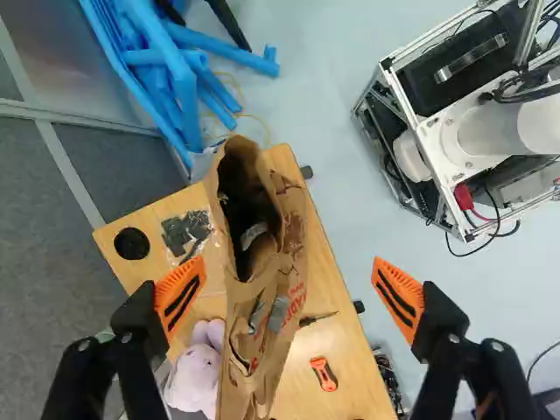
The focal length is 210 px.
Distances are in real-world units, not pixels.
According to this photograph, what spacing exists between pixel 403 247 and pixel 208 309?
1047mm

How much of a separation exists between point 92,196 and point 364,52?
1.25 m

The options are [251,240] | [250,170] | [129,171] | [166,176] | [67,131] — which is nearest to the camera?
[250,170]

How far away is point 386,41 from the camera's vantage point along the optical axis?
949 mm

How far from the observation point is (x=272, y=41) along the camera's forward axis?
39.78 inches

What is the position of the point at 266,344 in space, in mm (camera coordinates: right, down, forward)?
(-29, 169, 277)

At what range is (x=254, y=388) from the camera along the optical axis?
0.23 metres

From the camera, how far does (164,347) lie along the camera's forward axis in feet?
0.40

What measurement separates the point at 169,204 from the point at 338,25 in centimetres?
110.4

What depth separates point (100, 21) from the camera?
85.1cm

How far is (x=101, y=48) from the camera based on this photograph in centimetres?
89.8

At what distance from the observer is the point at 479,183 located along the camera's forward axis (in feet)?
2.14

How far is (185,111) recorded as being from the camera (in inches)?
32.46

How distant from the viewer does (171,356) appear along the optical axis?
2.113 ft

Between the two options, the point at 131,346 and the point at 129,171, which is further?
the point at 129,171

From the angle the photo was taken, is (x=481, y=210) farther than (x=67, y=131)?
Yes

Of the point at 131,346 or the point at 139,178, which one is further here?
the point at 139,178

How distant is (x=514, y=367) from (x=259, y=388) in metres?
0.25

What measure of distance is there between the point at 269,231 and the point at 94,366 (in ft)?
0.54

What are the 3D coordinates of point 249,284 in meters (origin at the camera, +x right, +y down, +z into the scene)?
(-0.036, 0.062, 0.195)

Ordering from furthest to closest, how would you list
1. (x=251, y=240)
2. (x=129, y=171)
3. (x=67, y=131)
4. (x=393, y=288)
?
(x=129, y=171) > (x=67, y=131) > (x=251, y=240) > (x=393, y=288)

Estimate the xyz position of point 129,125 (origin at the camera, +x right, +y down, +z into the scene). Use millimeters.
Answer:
(-679, -397, 885)

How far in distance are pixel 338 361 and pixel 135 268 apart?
0.62m
